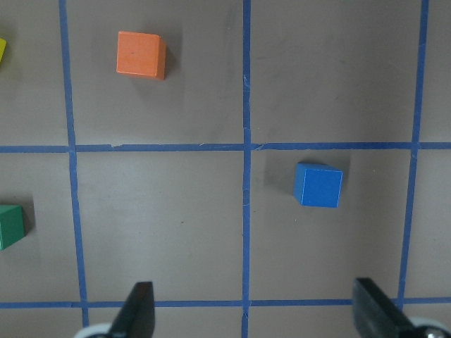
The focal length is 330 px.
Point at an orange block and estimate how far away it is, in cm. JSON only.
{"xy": [141, 52], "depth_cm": 39.1}
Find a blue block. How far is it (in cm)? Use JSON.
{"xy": [317, 181], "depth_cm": 42.1}
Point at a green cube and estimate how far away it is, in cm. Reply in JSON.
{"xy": [11, 220], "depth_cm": 44.9}
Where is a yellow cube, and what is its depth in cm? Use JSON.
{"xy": [2, 41], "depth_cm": 42.1}
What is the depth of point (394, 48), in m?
0.44
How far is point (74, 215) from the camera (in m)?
0.47
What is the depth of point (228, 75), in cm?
44.4
